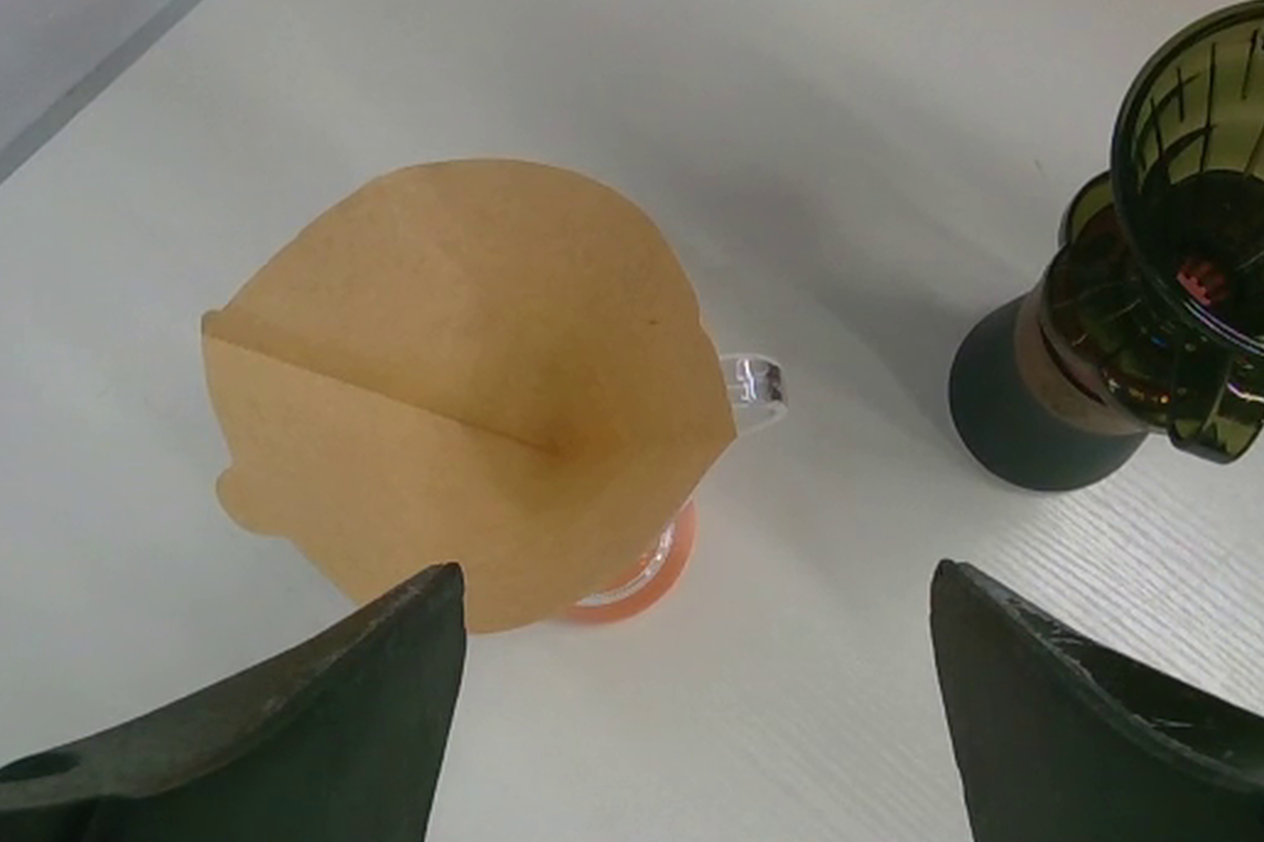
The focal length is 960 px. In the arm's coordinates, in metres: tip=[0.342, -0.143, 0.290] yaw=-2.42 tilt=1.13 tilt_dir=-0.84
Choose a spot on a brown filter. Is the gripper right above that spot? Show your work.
Brown filter: pixel (467, 374)
Spot straight below the gripper: (725, 664)
Gap right in the picture ≈ -0.065 m
Gap up in the picture ≈ 0.067 m
Picture right, in the arm's axes = (cos(yaw), sin(yaw)) = (cos(-2.42), sin(-2.42)) = (-0.751, -0.661)
Picture up, in the arm's axes = (-sin(yaw), cos(yaw)) = (0.661, -0.751)
Move = gap right × picture right + gap up × picture up = -0.065 × (-0.751, -0.661) + 0.067 × (0.661, -0.751) = (0.093, -0.007) m
Target = tip + move = (0.342, -0.143) + (0.093, -0.007) = (0.435, -0.150) m
Length of the move = √(0.093² + (-0.007)²) = 0.093 m
Lined up (within 0.02 m)? 0.093 ≥ 0.02, so no
